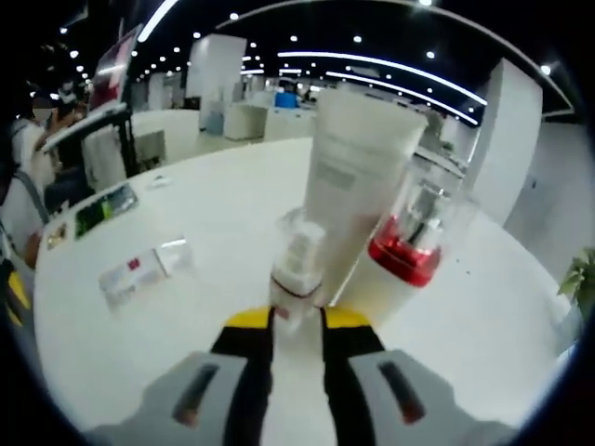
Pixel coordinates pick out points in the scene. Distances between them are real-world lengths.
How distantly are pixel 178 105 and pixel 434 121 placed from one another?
5870 mm

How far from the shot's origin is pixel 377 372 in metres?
0.047

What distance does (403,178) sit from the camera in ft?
0.260

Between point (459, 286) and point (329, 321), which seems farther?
point (459, 286)

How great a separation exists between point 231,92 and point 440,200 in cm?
405.7

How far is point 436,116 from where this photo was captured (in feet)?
8.402

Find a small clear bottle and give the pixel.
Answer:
(295, 264)

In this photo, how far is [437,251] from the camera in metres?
0.074

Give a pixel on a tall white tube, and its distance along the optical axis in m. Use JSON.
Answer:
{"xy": [358, 177], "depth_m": 0.090}

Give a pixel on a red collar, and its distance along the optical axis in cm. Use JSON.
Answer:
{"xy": [409, 246], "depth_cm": 7.5}

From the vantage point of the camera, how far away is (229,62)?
3086 mm

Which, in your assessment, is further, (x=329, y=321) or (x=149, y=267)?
(x=149, y=267)

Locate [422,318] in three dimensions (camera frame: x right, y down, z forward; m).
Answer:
(0.152, 0.118, 0.180)

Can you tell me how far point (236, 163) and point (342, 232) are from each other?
0.432 metres

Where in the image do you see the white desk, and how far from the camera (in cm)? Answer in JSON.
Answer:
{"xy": [186, 223], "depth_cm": 25.4}

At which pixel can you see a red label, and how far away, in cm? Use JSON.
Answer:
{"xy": [134, 264], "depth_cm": 14.6}

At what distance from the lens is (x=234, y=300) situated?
0.176m

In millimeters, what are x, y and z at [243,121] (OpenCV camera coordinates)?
(-1021, -1864, 3164)

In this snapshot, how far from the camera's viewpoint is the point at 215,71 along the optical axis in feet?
9.912

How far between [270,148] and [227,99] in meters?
3.499

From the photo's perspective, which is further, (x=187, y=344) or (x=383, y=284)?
(x=187, y=344)

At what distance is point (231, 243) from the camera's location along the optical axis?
0.239 m
